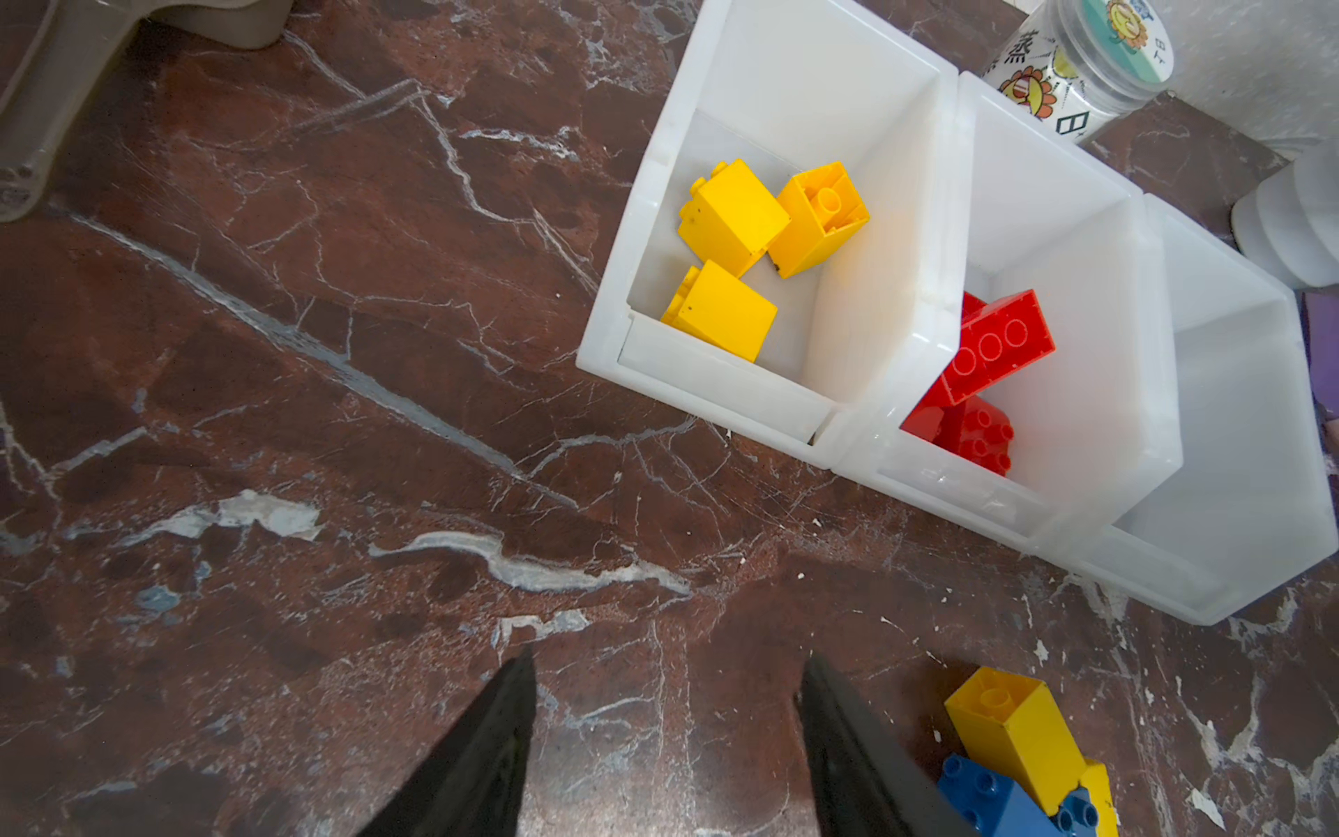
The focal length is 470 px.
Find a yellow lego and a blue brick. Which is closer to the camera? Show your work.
Yellow lego: at (732, 216), depth ≈ 21.9 cm
Blue brick: at (987, 797), depth ≈ 19.8 cm
Compare the depths: 19.8 < 21.9
Answer: blue brick
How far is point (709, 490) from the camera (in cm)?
21.9
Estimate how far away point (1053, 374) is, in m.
0.246
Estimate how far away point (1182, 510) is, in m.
0.274
